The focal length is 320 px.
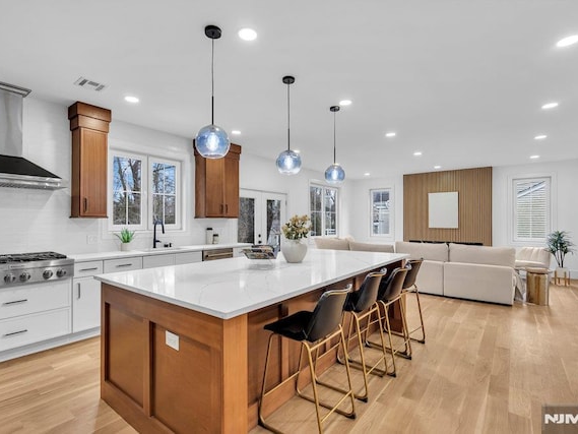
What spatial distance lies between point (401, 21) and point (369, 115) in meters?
1.98

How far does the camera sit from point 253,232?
6.56m

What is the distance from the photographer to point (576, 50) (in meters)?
2.62

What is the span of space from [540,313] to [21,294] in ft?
20.8

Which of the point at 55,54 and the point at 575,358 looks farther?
the point at 575,358

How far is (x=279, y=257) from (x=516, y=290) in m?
4.72

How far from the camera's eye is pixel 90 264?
3.53m

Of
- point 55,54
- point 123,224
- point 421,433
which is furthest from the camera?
point 123,224

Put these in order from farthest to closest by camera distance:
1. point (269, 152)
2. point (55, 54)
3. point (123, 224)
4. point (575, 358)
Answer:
point (269, 152) > point (123, 224) > point (575, 358) > point (55, 54)

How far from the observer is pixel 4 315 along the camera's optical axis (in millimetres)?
2917

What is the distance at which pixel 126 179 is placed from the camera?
450cm

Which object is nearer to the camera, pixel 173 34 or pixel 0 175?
pixel 173 34

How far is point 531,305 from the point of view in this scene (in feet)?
16.5

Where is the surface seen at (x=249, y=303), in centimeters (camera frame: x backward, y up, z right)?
(-162, -44, -20)

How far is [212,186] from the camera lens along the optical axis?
5260 millimetres

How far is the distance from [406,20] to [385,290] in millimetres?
2138

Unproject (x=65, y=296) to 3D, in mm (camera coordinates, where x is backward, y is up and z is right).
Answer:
(-3309, -831, -2345)

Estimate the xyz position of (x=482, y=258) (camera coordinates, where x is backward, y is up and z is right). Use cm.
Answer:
(-517, -66, 306)

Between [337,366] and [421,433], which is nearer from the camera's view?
[421,433]

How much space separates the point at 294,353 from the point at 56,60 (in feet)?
10.4

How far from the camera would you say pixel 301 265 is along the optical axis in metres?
2.88

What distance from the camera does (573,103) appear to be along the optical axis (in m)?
3.79

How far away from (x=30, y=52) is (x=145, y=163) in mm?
2203
